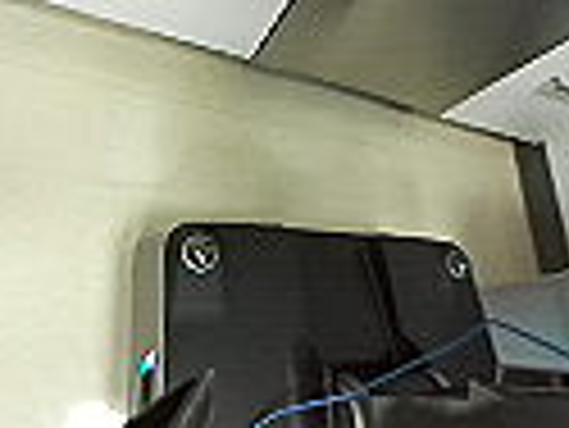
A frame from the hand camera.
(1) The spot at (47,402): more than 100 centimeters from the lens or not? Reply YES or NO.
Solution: NO.
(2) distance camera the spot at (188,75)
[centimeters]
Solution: Roughly 101.9 centimeters.
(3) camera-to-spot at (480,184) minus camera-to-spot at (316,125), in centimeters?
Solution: The gap is 27.1 centimeters.
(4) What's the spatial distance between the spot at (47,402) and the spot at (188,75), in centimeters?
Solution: 76.9 centimeters
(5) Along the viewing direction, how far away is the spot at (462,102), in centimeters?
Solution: I'd say 120.8 centimeters.
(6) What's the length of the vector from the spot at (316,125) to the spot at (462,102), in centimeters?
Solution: Roughly 42.7 centimeters.
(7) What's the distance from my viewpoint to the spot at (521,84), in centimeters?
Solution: It's 113.9 centimeters away.
